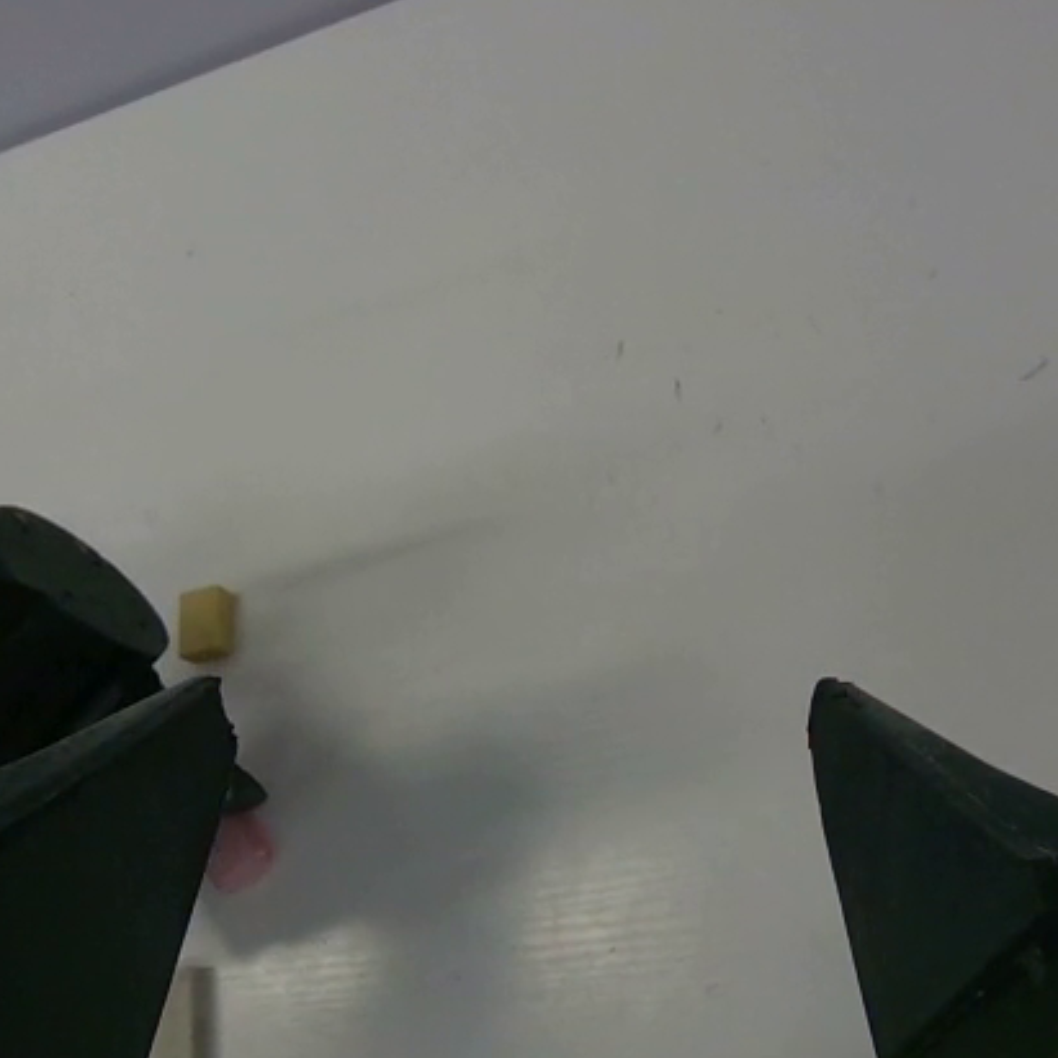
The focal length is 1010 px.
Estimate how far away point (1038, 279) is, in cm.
42.4
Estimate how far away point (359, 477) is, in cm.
48.8
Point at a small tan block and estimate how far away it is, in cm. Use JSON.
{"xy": [204, 608], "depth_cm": 47.3}
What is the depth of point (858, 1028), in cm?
34.4
